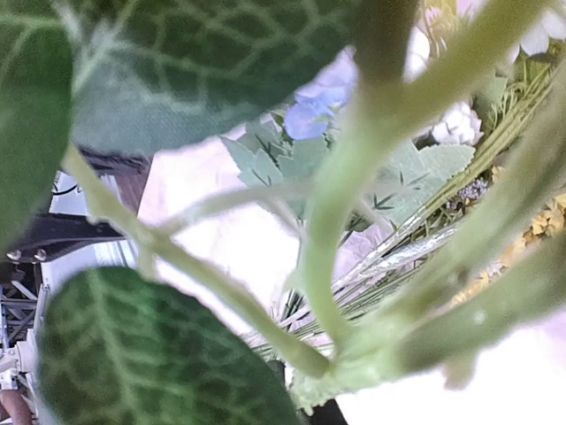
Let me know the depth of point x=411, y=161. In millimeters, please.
129 mm
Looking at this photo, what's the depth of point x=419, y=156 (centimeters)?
12.5 cm
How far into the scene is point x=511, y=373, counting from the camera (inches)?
5.3 in
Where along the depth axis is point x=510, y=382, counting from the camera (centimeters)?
13.4 cm
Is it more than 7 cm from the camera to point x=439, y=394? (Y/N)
Y
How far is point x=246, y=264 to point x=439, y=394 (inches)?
7.4 in
